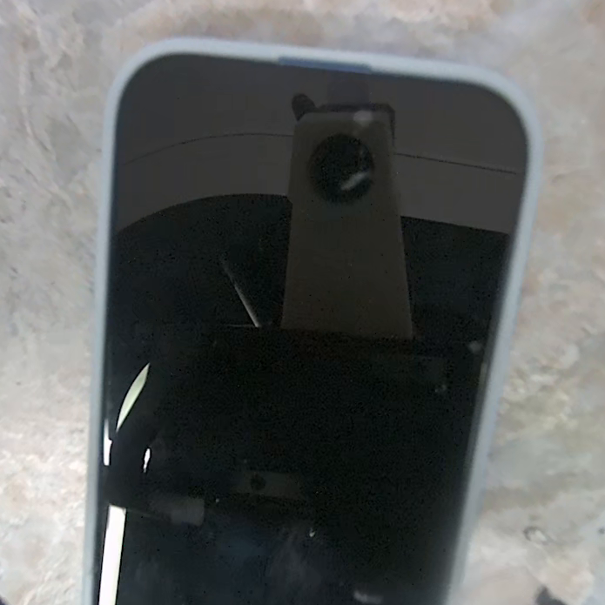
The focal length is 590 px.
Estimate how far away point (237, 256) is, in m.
0.109
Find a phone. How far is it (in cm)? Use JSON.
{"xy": [316, 208], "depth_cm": 10.5}
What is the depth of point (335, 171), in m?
0.103
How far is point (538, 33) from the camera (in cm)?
10.2
